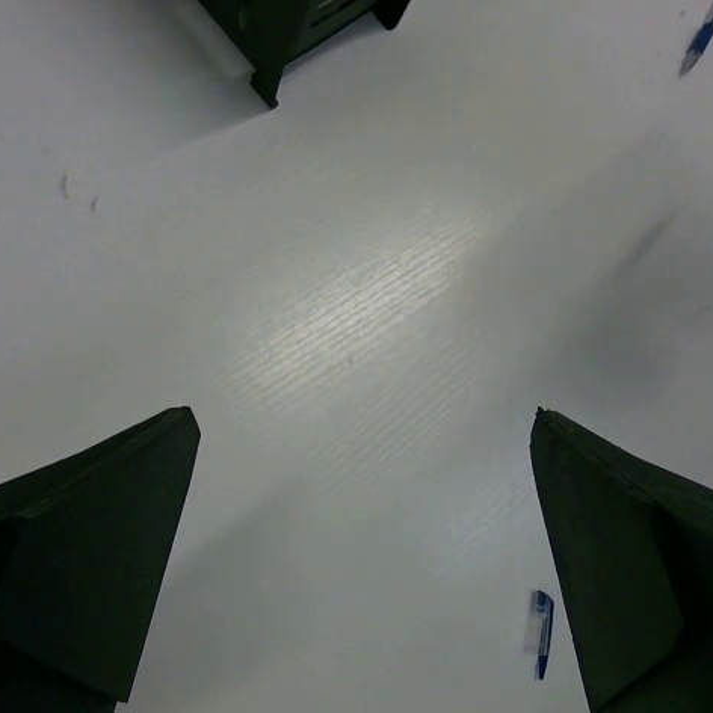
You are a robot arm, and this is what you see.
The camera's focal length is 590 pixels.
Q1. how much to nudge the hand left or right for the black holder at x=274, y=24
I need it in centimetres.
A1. In the left-right direction, the black holder at x=274, y=24 is displaced from the claw by 5 centimetres left.

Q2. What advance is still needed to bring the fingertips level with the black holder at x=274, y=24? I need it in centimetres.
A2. The remaining forward travel before the fingers are even with the black holder at x=274, y=24 is 23 centimetres.

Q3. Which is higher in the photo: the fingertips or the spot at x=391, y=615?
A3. The fingertips are higher in the photo.

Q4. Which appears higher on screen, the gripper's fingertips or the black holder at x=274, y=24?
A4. The black holder at x=274, y=24 is higher in the picture.

